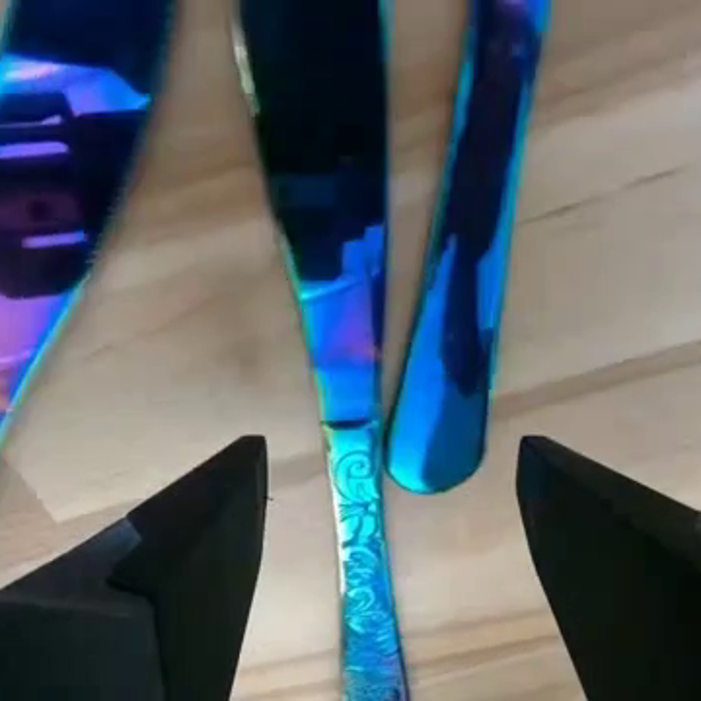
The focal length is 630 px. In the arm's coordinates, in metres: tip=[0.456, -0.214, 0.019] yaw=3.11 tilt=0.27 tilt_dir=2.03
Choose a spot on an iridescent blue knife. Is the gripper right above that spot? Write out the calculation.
Iridescent blue knife: pixel (439, 419)
Where the gripper would land: (381, 414)
Error right in the image ≈ 0.011 m
Error up in the image ≈ -0.002 m
Image right, in the arm's axes = (cos(yaw), sin(yaw)) = (cos(3.11), sin(3.11)) = (-1.000, 0.032)
Image up, in the arm's axes = (-sin(yaw), cos(yaw)) = (-0.032, -1.000)
Move = error right · image right + error up · image up = 0.011 · (-1.000, 0.032) + (-0.002) · (-0.032, -1.000) = (-0.011, 0.002) m
New position = tip + move = (0.456, -0.214) + (-0.011, 0.002) = (0.445, -0.212) m
Distance to move = √((-0.011)² + 0.002²) = 0.011 m
Lined up (within 0.02 m)? 0.011 < 0.02, so yes
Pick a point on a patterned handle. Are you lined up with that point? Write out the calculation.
Patterned handle: pixel (374, 670)
Where the gripper would land: (381, 414)
Error right in the image ≈ 0.001 m
Error up in the image ≈ -0.084 m
Image right, in the arm's axes = (cos(yaw), sin(yaw)) = (cos(3.11), sin(3.11)) = (-1.000, 0.032)
Image up, in the arm's axes = (-sin(yaw), cos(yaw)) = (-0.032, -1.000)
Move = error right · image right + error up · image up = 0.001 · (-1.000, 0.032) + (-0.084) · (-0.032, -1.000) = (0.002, 0.084) m
New position = tip + move = (0.456, -0.214) + (0.002, 0.084) = (0.458, -0.130) m
Distance to move = √(0.002² + 0.084²) = 0.084 m
Lined up (within 0.02 m)? 0.084 ≥ 0.02, so no
